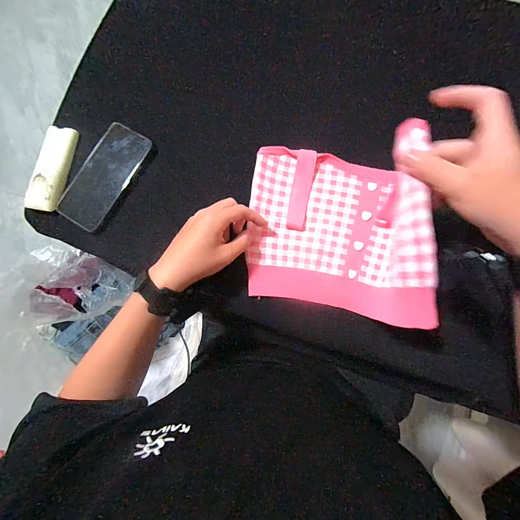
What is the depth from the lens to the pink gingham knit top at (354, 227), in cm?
31.8
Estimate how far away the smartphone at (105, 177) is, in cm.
39.3
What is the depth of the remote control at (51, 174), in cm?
39.6
